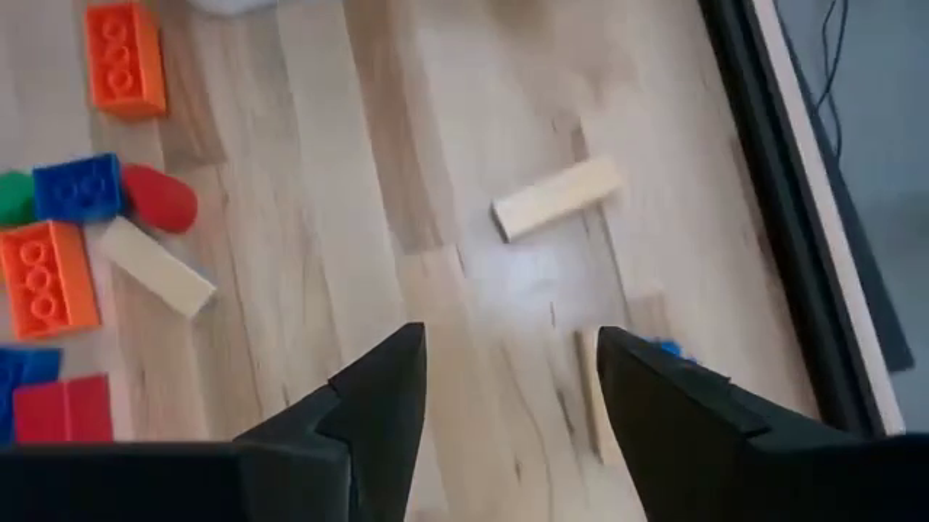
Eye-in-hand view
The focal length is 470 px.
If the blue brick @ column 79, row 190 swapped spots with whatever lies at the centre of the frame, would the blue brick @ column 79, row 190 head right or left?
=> right
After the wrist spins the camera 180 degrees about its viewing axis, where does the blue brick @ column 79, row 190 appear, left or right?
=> right
